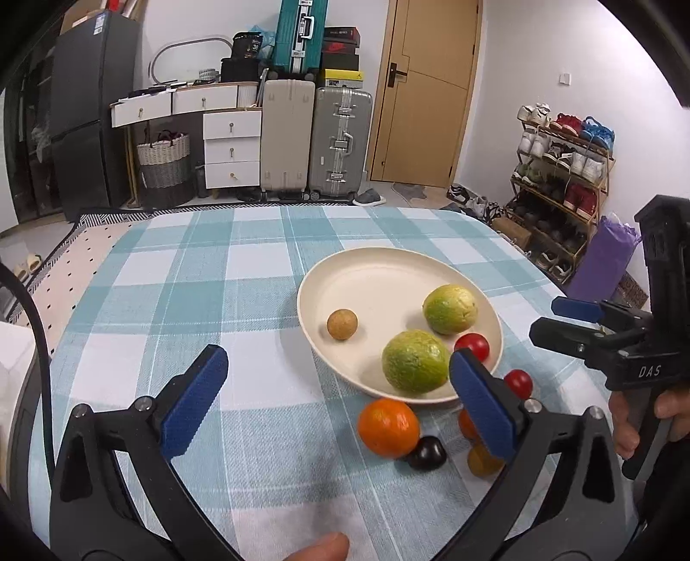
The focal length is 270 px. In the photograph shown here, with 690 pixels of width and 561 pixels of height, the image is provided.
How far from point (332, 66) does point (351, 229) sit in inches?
58.79

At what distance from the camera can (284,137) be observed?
4.594ft

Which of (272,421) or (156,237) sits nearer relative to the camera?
(272,421)

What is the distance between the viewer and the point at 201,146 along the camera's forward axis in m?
1.434

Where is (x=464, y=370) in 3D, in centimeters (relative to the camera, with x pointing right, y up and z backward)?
(5.2, -4.1, -9.4)

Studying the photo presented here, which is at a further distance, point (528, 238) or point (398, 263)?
point (528, 238)

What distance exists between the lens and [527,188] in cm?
134.1

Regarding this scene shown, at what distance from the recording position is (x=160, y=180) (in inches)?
50.70

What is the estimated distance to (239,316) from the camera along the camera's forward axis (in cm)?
23.5

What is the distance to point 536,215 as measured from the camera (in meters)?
1.332

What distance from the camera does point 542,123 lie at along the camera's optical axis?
1.081m

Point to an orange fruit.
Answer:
(467, 425)

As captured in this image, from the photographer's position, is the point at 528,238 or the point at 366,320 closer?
the point at 366,320

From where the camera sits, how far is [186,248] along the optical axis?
1.032ft

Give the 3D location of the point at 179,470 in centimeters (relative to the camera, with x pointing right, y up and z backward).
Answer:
(-10.4, -13.0, -11.2)

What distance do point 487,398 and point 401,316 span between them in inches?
7.24

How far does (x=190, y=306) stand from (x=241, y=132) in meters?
1.414

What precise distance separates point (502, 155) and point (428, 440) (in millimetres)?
2332
